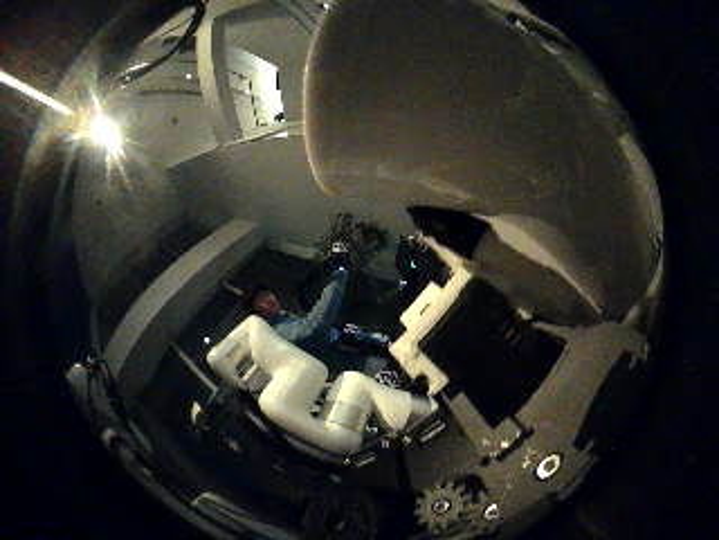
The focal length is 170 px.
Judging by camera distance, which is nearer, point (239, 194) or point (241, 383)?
point (241, 383)

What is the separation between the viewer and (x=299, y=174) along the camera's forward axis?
1.996m

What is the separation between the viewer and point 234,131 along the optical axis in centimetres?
188.3

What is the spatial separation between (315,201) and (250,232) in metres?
1.547

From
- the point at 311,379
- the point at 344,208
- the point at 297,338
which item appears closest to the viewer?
the point at 311,379

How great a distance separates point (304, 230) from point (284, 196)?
0.630 metres

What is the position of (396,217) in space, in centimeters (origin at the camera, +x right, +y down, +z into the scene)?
(46.8, -58.4, 197.0)

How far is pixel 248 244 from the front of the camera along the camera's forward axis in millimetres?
2839

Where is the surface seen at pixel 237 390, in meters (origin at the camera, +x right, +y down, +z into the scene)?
(-0.265, 0.274, 0.265)

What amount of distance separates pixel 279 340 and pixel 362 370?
0.654 meters

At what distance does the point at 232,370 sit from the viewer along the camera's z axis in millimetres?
276

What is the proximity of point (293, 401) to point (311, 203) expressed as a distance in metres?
2.392

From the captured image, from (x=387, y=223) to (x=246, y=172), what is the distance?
2.340 m

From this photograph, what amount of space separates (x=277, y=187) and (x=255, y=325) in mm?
2487

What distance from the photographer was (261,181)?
2215 millimetres

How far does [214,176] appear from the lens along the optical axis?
2390mm

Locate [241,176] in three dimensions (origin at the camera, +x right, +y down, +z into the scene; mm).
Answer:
(-1907, -1467, 2243)

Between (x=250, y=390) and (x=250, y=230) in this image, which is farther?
(x=250, y=230)

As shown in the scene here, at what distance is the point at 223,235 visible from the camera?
2578 millimetres

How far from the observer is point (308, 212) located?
239.8 cm

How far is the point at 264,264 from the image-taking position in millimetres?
3036

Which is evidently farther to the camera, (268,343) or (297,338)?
(297,338)

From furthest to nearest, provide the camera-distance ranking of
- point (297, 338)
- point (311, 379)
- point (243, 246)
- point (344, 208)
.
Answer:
1. point (243, 246)
2. point (344, 208)
3. point (297, 338)
4. point (311, 379)
